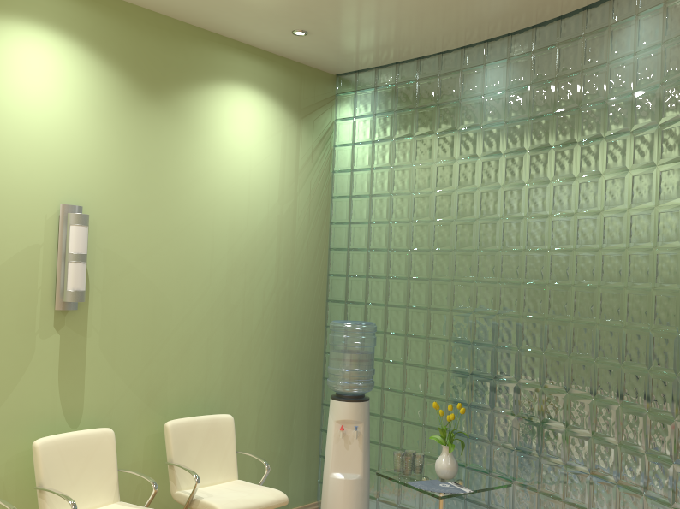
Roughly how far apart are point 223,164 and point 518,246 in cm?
200

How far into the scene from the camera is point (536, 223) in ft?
14.7

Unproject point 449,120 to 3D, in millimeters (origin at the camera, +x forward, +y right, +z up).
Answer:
(5127, 736, 905)

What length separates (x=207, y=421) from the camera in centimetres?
473

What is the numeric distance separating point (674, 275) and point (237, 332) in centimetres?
283

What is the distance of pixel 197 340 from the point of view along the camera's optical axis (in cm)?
492

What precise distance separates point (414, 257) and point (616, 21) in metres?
2.02

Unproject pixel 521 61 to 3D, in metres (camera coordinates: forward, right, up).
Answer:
(4.67, 1.11, 1.19)

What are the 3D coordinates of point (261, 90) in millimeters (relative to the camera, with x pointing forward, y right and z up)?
(5324, -546, 1146)

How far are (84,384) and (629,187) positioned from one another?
10.4ft

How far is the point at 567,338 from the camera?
422cm

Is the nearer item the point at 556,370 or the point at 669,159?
the point at 669,159

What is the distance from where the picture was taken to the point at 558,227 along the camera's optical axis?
434cm

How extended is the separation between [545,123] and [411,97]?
1.21 meters

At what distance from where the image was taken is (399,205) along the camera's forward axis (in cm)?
542

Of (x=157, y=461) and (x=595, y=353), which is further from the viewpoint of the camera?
(x=157, y=461)

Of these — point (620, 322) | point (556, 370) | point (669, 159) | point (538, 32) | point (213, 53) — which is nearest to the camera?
point (669, 159)

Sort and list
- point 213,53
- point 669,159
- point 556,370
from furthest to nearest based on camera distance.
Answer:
1. point 213,53
2. point 556,370
3. point 669,159

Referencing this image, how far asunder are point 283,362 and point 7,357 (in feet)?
6.75

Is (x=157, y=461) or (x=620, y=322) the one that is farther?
(x=157, y=461)

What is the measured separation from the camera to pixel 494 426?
4.67 m

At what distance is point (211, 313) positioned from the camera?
5.01 meters

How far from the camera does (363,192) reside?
18.6 ft
